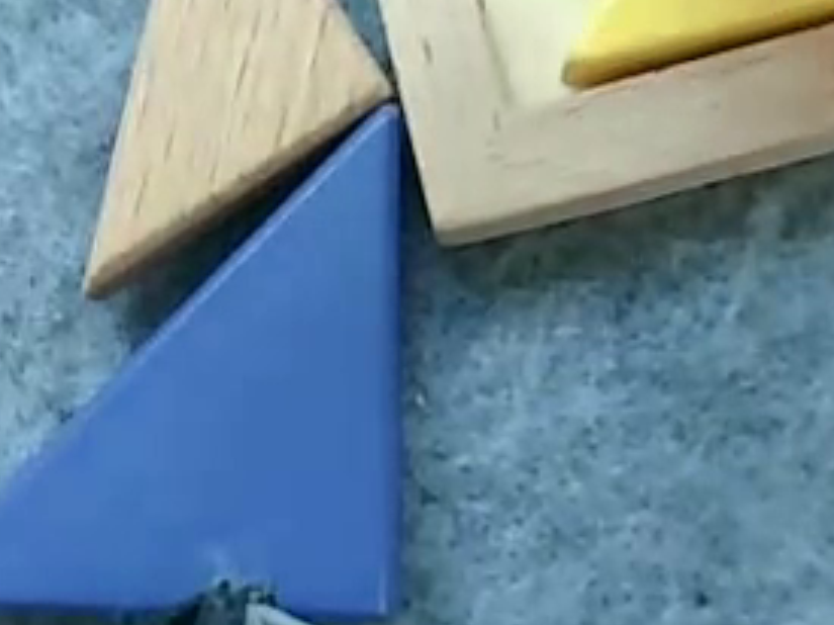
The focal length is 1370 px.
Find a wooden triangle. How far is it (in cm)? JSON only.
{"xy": [232, 43], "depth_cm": 12.5}
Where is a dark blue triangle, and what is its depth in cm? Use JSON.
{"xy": [232, 438], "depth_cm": 12.2}
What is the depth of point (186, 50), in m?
0.126
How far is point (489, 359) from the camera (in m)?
0.128
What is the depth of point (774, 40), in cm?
11.7
